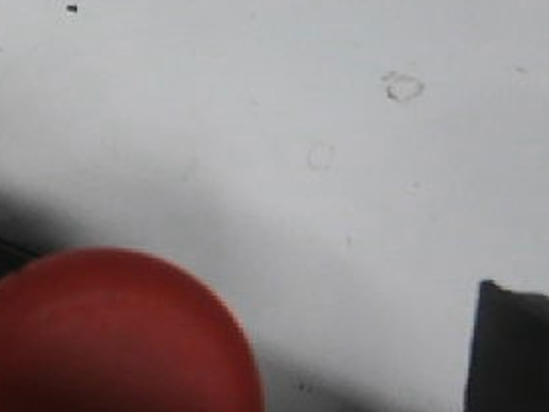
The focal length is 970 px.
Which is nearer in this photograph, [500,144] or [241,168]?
[241,168]

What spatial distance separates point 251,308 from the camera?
0.20 m

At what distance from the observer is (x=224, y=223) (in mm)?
192

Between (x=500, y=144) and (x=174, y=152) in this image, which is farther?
(x=500, y=144)

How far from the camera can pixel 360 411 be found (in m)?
0.20

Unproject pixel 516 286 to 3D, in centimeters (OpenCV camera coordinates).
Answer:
(5.1, 1.7, 21.8)

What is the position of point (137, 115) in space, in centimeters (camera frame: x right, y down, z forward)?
(-2.6, -1.7, 18.4)

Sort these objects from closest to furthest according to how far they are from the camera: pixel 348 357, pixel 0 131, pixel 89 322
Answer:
pixel 89 322 < pixel 0 131 < pixel 348 357

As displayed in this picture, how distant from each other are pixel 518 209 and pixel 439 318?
3.0cm

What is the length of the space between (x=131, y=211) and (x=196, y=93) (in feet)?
0.09

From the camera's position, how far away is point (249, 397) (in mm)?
113

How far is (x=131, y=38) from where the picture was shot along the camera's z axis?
0.18 meters

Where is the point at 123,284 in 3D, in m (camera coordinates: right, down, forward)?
(-0.017, 0.009, 0.106)

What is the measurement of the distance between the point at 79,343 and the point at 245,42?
0.10 metres

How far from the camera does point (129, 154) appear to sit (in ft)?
0.60

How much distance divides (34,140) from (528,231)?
108 millimetres

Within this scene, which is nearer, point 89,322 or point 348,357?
point 89,322

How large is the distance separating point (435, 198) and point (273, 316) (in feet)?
0.14

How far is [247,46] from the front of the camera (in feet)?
0.63

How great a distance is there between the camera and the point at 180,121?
188 mm

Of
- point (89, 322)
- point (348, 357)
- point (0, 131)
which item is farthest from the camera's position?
point (348, 357)

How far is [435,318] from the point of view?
8.28 inches
